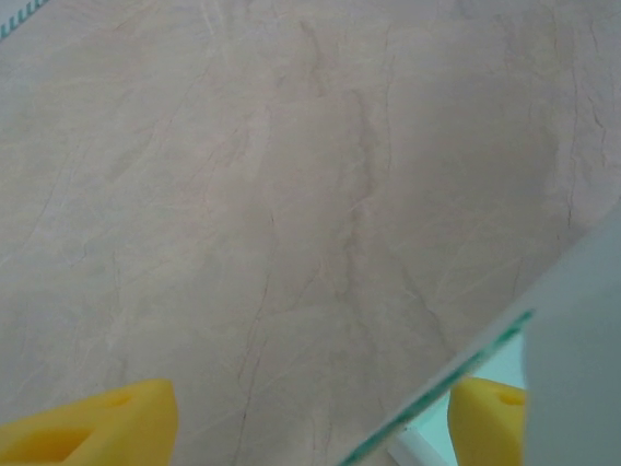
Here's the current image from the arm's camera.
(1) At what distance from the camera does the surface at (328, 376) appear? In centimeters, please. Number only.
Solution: 18.7
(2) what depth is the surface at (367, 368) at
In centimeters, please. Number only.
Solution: 18.8
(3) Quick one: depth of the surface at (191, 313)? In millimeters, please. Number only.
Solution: 208
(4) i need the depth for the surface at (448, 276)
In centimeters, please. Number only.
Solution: 20.9
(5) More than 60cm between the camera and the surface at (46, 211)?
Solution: no
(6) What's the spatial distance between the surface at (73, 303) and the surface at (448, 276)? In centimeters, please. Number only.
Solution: 18.9
